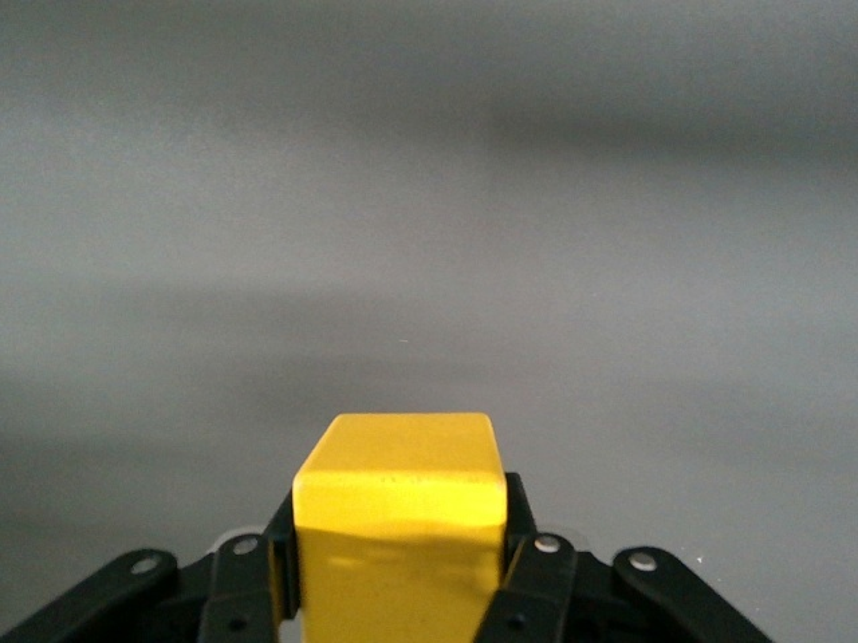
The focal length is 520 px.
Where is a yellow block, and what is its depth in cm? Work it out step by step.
Position in the image: (400, 494)
Opposite edges: (296, 528), (504, 528)
Size in pixels = 504 - 296 = 208 px
Actual size: about 4.9 cm
Depth = focal length * actual size / size in pixels = 520 * 4.9 / 208 = 12.2 cm
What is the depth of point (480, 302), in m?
0.390
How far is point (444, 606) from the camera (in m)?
0.123
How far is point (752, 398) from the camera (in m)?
0.391
